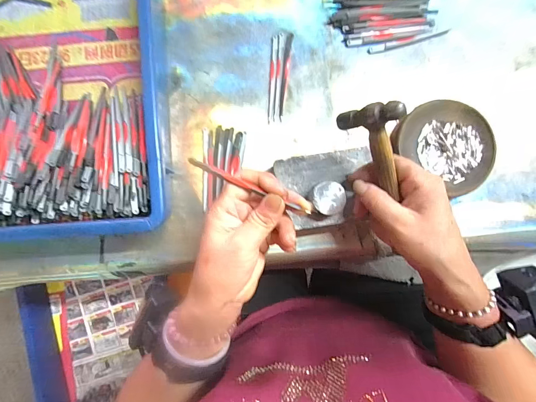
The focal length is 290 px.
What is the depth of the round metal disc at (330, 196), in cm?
29.4
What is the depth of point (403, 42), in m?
0.351
